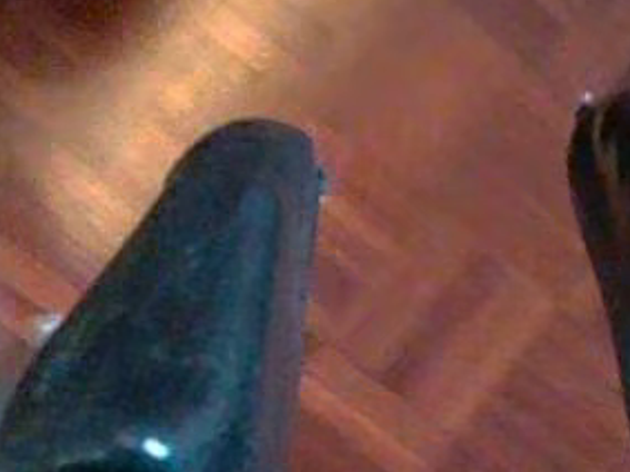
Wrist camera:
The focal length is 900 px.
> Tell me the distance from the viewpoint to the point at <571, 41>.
62.9 centimeters
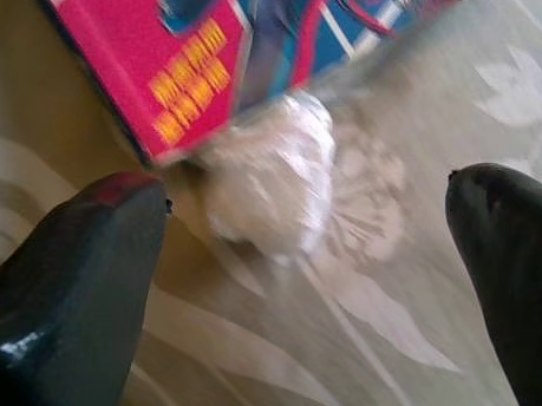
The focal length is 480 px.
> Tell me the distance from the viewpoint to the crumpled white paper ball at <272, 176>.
13.3 centimeters
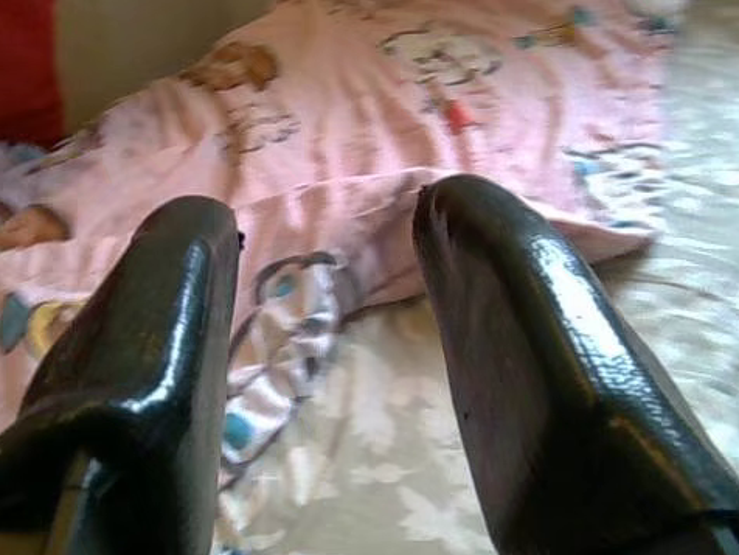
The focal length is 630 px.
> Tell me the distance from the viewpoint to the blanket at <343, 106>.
81.4 centimeters
